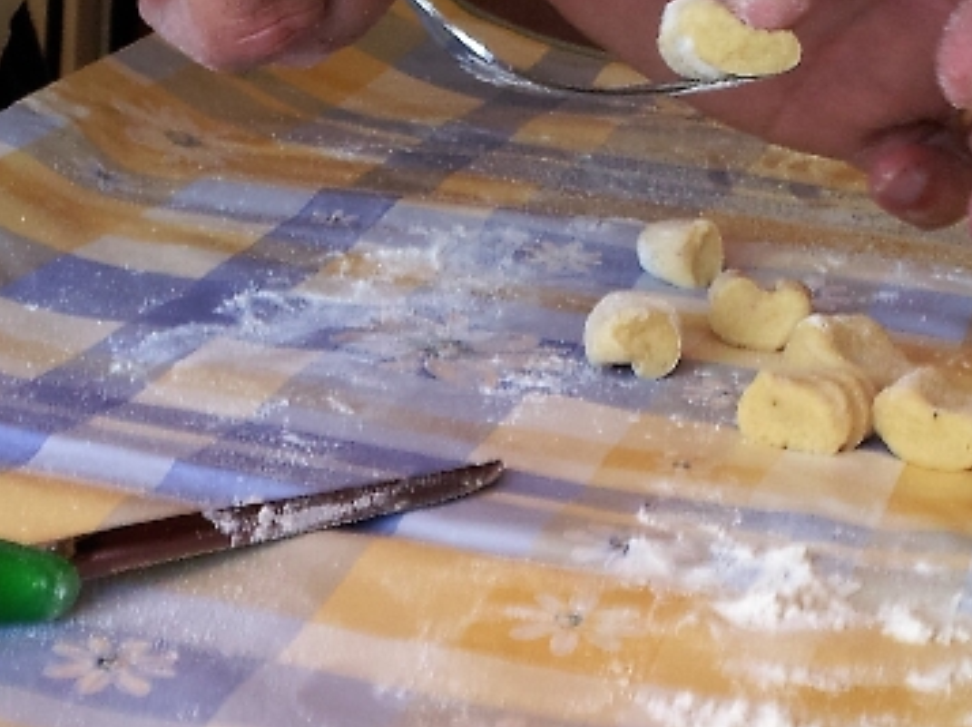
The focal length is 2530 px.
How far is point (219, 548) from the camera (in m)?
0.406
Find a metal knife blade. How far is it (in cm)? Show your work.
Pixel: (260, 521)
Edges: (47, 548), (499, 472)
Size in pixels = sqrt((499 - 47)^2 + (548 - 472)^2) = 458 px
Physical size: about 7.4 cm
Distance = focal length * physical size / size in pixels = 2530 * 7.4 / 458 = 40.9 cm
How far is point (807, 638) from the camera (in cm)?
38.9
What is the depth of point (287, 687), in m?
0.372
